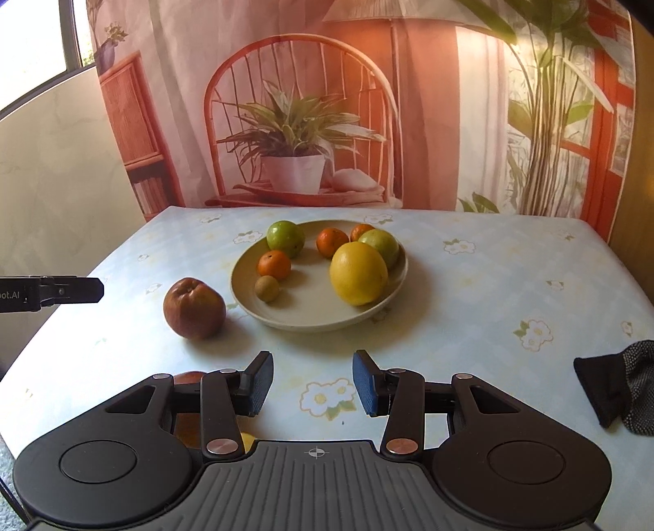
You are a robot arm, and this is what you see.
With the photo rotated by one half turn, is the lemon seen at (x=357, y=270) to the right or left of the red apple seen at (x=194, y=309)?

left

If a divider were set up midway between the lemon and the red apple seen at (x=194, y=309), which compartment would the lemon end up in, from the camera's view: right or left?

right

